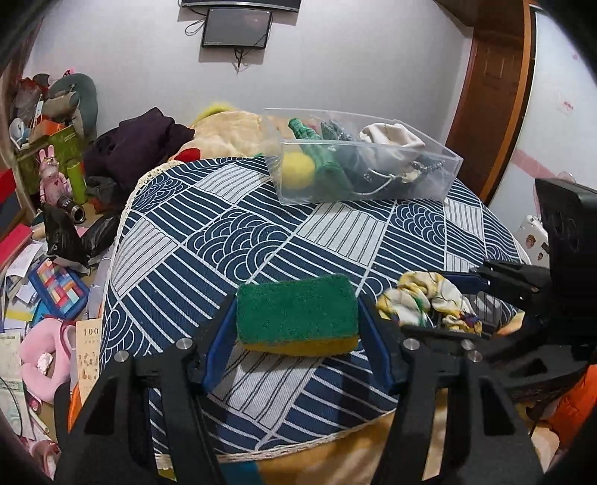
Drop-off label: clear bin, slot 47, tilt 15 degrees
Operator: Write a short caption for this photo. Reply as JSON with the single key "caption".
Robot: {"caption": "A gripper holds a sponge above a patterned cloth in a cluttered room"}
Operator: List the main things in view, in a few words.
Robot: Sponge, gripper, patterned cloth, clear plastic bin, crumpled cloth, door, clutter
Operator: Guess how far the patterned table at pixel (x=231, y=238) is from the lens. Measure in inches.
Robot: Approximately 7.8 inches
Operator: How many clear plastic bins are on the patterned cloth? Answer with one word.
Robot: One
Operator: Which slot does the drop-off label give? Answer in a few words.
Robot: Slot 47
Operator: Please tell me the depth of the point at pixel (x=231, y=131) as seen from the camera. Measure in inches.
Robot: Approximately 26.5 inches
